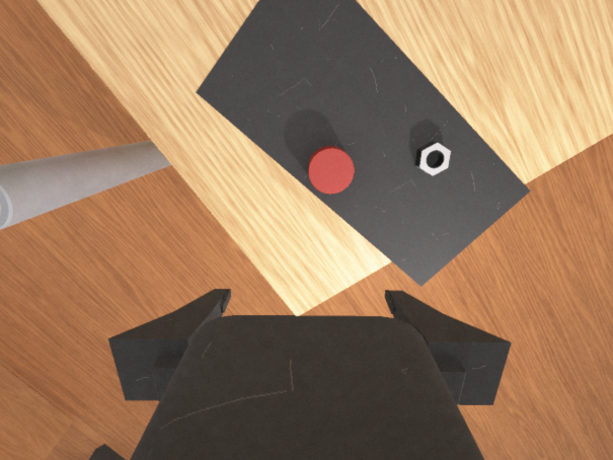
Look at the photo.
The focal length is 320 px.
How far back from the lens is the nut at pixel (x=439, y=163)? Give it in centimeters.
about 44.2 cm
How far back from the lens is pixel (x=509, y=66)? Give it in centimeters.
about 41.3 cm
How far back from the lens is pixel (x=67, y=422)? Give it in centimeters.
about 149.1 cm
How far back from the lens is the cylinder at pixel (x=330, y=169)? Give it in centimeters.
about 42.3 cm
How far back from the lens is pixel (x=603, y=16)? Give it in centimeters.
about 39.5 cm
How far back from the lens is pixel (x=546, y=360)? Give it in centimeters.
about 142.0 cm
